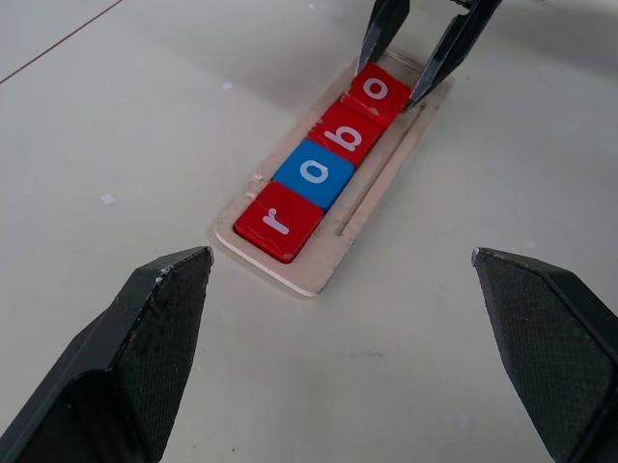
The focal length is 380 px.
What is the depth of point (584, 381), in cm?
6.2
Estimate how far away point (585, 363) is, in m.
0.062
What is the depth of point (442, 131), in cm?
20.8
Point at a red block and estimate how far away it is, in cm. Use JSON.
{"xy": [280, 221], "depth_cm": 17.4}
